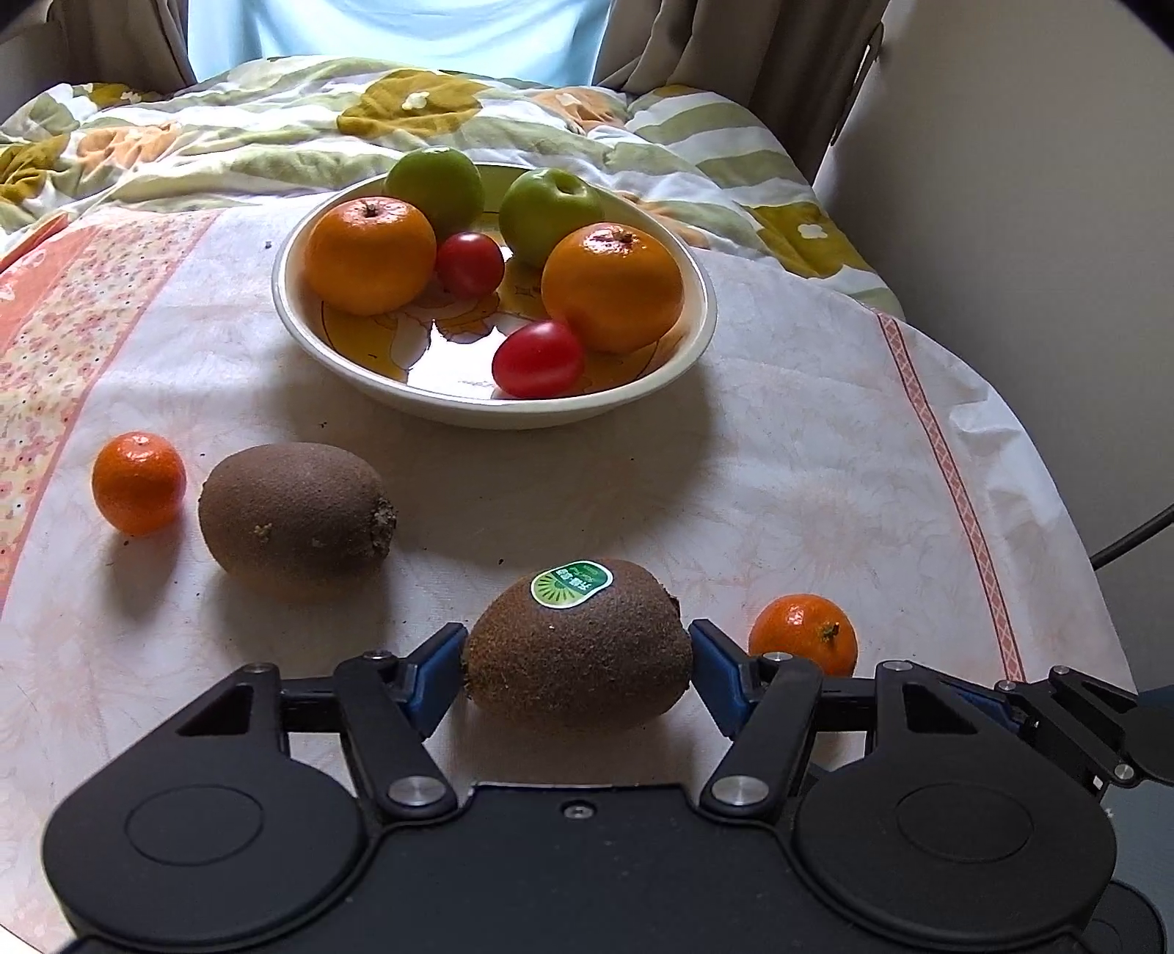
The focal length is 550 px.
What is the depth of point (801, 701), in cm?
8.3
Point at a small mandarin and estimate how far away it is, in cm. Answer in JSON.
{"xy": [138, 481], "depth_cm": 13.9}
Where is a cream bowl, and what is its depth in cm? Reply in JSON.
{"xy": [469, 410], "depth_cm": 17.0}
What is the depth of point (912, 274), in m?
0.87
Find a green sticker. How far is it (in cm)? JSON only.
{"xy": [572, 585], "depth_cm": 13.2}
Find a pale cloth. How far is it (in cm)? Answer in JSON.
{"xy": [807, 456], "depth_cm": 24.6}
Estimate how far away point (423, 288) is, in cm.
22.0
